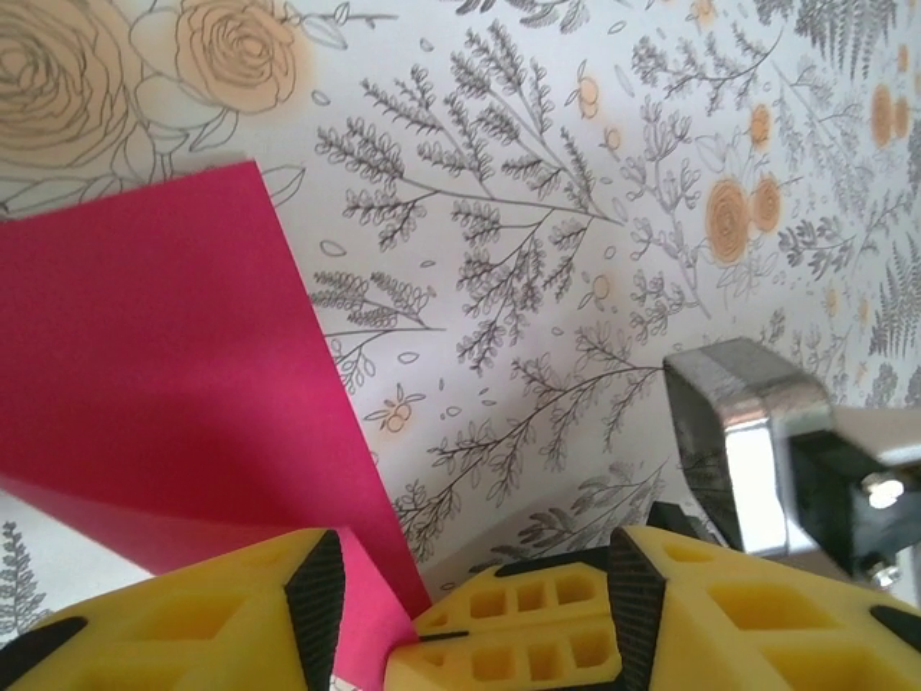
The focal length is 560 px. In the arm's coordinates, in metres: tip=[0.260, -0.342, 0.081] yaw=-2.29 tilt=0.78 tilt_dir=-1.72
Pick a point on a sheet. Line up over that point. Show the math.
Sheet: at (536, 197)
Going straight down, the gripper lands at: (320, 473)
Error right in the image ≈ 0.079 m
Error up in the image ≈ 0.077 m
Image right, in the arm's axes = (cos(yaw), sin(yaw)) = (cos(-2.29), sin(-2.29)) = (-0.659, -0.752)
Image up, in the arm's axes = (-sin(yaw), cos(yaw)) = (0.752, -0.659)
Move = error right × image right + error up × image up = 0.079 × (-0.659, -0.752) + 0.077 × (0.752, -0.659) = (0.006, -0.110) m
Goal = tip + move = (0.260, -0.342) + (0.006, -0.110) = (0.266, -0.452) m
Length of the move = √(0.006² + (-0.110)²) = 0.110 m
Lined up before moving (within 0.02 m)? 0.110 ≥ 0.02, so no
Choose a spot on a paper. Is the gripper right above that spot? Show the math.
Paper: at (177, 418)
Going straight down, the gripper lands at: (320, 473)
Error right in the image ≈ -0.033 m
Error up in the image ≈ 0.019 m
Image right, in the arm's axes = (cos(yaw), sin(yaw)) = (cos(-2.29), sin(-2.29)) = (-0.659, -0.752)
Image up, in the arm's axes = (-sin(yaw), cos(yaw)) = (0.752, -0.659)
Move = error right × image right + error up × image up = -0.033 × (-0.659, -0.752) + 0.019 × (0.752, -0.659) = (0.036, 0.012) m
Goal = tip + move = (0.260, -0.342) + (0.036, 0.012) = (0.296, -0.330) m
Length of the move = √(0.036² + 0.012²) = 0.038 m
Lined up (within 0.02 m)? 0.038 ≥ 0.02, so no
